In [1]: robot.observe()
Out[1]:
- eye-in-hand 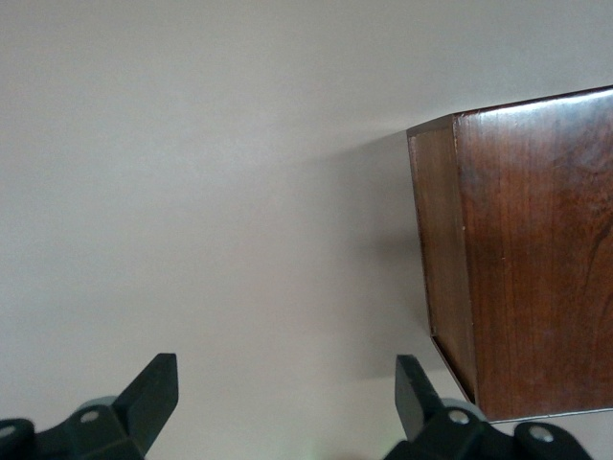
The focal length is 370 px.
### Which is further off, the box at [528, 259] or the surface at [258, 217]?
surface at [258, 217]

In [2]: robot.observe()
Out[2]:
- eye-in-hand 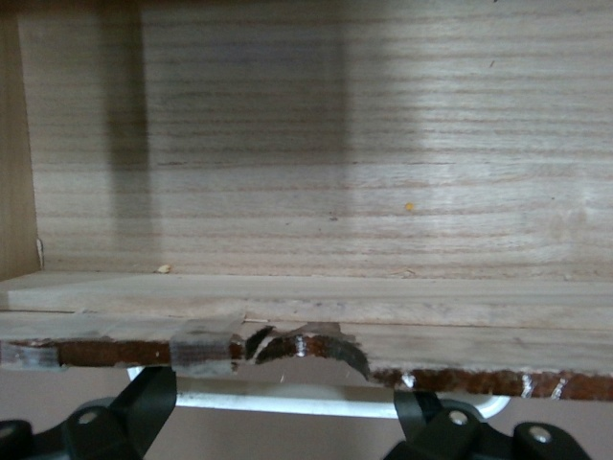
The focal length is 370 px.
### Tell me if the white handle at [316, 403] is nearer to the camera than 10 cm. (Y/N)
N.

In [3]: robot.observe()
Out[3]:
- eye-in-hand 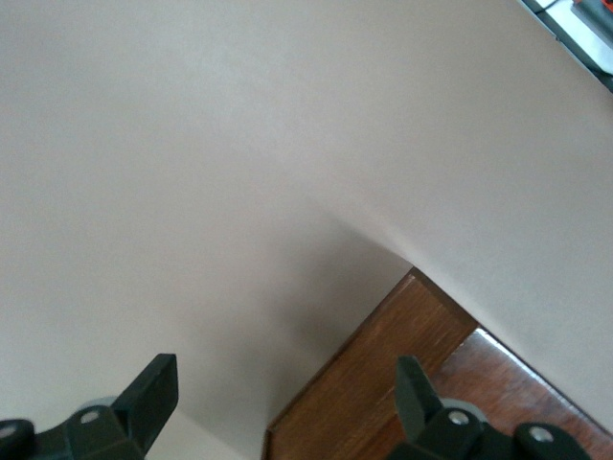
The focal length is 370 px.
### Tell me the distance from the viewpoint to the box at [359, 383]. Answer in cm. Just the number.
44.6

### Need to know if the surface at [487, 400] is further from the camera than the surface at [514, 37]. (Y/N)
N.

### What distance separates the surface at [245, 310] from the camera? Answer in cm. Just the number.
55.6

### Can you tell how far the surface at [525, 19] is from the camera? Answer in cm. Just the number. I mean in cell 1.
52.8

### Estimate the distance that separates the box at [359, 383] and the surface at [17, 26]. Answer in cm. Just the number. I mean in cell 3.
63.7

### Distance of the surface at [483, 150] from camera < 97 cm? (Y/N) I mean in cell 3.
Y.

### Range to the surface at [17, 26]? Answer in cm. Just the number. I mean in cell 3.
48.8

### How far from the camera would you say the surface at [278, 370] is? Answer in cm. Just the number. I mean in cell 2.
23.0

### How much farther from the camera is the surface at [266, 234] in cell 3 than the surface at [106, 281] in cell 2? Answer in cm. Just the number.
36.0

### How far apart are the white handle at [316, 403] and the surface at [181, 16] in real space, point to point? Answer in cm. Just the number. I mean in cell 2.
21.8

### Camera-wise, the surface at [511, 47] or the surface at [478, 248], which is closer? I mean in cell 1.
surface at [478, 248]

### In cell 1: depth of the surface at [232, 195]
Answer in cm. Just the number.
60.0

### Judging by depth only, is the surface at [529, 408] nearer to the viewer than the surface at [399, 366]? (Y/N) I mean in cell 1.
N.

